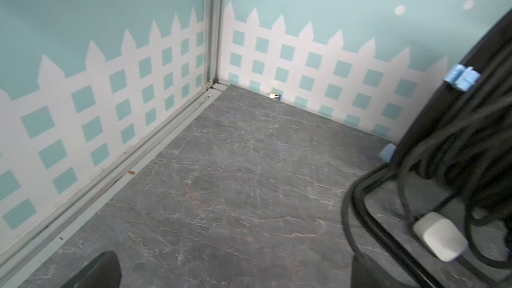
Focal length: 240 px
Projected onto the approach axis, the distance from the fingertips to the white plug located at <438, 233> comes to 5.5 in.
The lateral offset of the white plug located at <438, 233> from the gripper fingertips is 9.8 in right.
